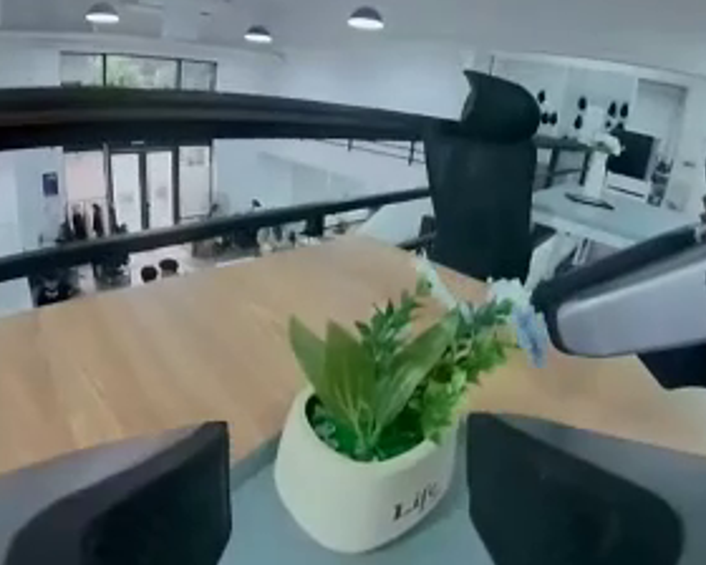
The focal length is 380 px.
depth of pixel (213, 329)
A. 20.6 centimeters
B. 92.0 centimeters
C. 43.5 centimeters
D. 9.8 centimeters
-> C
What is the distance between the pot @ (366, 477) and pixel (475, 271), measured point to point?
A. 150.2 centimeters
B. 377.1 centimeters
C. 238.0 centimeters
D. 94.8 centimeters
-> D
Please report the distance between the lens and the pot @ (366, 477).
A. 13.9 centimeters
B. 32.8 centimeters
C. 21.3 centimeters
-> C
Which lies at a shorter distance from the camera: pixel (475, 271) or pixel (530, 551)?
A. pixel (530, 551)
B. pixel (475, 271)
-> A
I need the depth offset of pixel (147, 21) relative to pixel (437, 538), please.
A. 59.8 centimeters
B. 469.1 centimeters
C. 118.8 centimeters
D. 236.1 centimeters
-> B
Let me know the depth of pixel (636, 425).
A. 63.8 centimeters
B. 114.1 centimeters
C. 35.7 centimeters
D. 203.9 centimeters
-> C
